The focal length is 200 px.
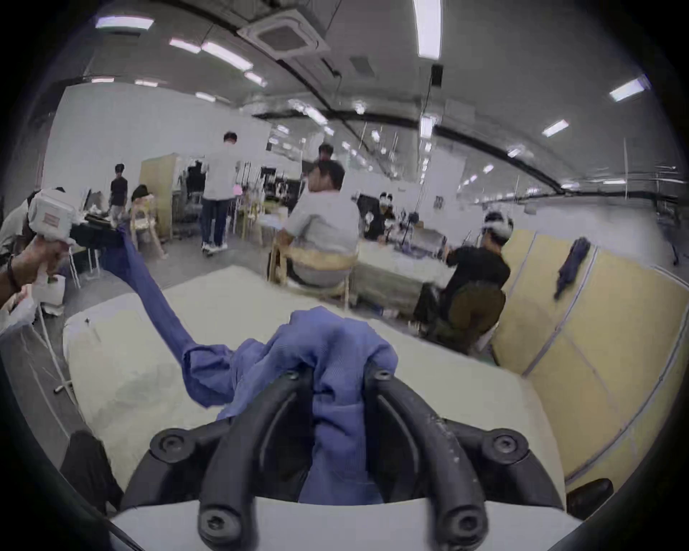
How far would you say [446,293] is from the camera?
4.448 feet

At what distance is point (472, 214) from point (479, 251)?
5713 millimetres

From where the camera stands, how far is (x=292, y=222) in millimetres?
1132

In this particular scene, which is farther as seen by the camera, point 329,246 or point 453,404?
point 329,246

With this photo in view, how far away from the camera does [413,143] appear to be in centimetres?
608.5

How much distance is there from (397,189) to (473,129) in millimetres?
3433

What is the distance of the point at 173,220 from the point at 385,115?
19.696ft

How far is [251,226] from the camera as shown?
347.6 cm

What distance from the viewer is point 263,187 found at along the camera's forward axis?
480.0 cm

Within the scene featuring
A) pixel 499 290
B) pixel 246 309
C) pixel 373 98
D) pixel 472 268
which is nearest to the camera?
pixel 246 309

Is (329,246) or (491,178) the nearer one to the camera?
(329,246)

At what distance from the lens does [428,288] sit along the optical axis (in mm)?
1639

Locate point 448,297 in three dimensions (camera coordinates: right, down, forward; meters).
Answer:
(0.726, 0.153, 1.308)

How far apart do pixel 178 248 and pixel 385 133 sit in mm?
7428

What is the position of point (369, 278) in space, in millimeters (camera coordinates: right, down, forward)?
(241, 24, 1987)

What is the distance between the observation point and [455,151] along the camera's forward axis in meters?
4.922

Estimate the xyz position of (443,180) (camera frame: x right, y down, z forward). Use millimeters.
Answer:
(3024, -2924, 5328)

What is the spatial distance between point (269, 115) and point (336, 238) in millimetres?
8021

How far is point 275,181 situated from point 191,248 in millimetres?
4522

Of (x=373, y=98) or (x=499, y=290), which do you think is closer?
(x=499, y=290)

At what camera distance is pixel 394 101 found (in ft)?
14.617

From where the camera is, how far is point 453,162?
5061mm

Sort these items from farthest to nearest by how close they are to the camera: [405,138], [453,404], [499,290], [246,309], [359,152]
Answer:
[359,152]
[405,138]
[499,290]
[246,309]
[453,404]
